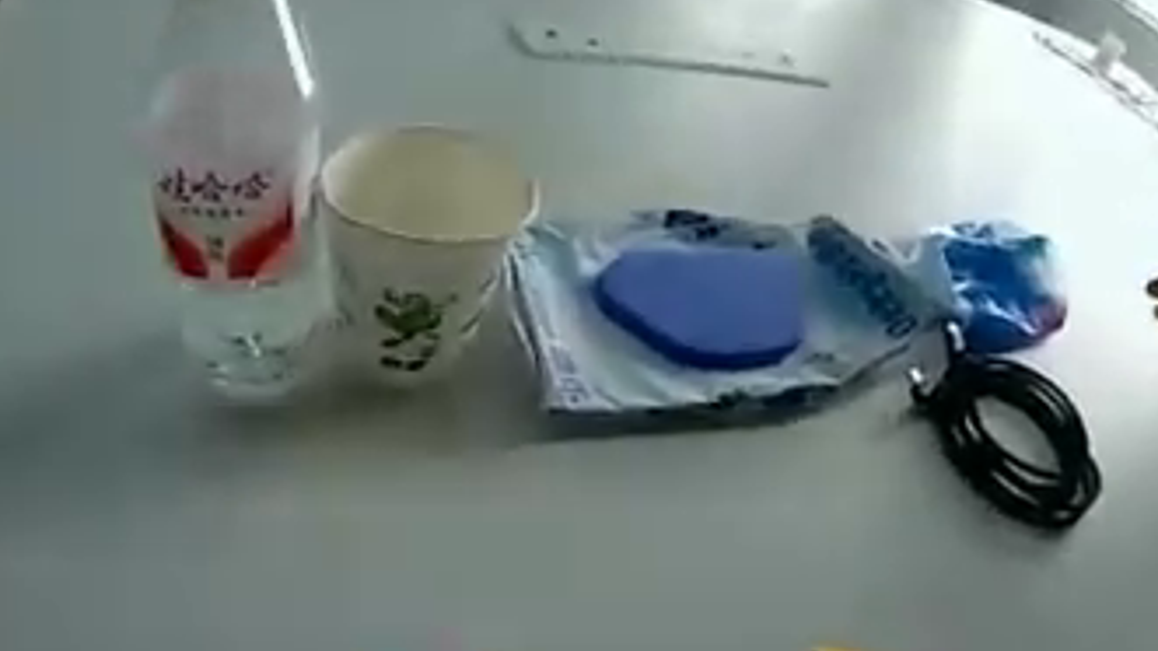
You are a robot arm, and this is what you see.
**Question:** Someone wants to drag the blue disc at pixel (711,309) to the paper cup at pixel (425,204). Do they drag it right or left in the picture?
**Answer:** Left

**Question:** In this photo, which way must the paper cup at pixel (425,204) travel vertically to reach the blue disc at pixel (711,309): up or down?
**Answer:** Down

